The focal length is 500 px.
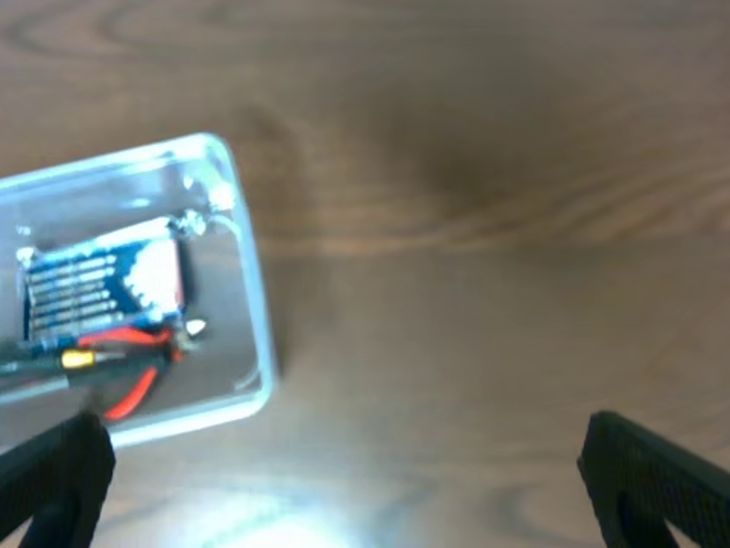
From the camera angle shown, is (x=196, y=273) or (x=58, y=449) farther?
(x=196, y=273)

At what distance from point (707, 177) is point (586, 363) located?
18.9 centimetres

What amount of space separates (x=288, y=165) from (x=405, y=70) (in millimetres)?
136

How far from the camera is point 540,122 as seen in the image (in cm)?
43.0

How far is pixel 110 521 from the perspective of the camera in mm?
364

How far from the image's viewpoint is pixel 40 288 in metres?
0.39

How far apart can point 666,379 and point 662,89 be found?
24.8 centimetres

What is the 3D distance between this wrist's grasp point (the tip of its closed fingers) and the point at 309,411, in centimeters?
29.7

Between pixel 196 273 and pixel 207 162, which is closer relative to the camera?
pixel 207 162

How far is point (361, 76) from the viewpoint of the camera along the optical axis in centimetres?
44.2

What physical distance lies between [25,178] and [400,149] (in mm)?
286

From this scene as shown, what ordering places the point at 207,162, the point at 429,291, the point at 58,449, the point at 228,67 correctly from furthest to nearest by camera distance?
1. the point at 228,67
2. the point at 429,291
3. the point at 207,162
4. the point at 58,449

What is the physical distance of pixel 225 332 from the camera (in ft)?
1.29

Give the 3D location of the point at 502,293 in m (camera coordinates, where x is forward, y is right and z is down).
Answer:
(0.399, 0.109, 0.015)

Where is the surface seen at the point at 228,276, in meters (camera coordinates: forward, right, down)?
(0.403, -0.113, 0.002)

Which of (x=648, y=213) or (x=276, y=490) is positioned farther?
(x=648, y=213)

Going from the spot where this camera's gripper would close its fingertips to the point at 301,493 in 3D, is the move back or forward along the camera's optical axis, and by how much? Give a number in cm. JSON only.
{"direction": "forward", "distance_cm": 27.2}

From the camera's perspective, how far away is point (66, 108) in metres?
0.44

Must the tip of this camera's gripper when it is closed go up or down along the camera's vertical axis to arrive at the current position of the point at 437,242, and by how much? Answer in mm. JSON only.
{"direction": "up", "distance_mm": 60}

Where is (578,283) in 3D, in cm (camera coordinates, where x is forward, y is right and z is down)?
(40.0, 16.9, 0.8)

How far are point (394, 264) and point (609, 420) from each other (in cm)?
31.7

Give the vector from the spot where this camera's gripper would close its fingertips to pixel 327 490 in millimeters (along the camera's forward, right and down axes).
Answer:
(273, -24, 128)

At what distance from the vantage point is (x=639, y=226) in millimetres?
410

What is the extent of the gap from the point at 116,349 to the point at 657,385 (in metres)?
0.42

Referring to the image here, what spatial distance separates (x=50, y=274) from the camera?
0.39 metres

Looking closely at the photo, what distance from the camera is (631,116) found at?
0.43m

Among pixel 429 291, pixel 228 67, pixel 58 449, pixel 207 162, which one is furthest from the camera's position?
pixel 228 67
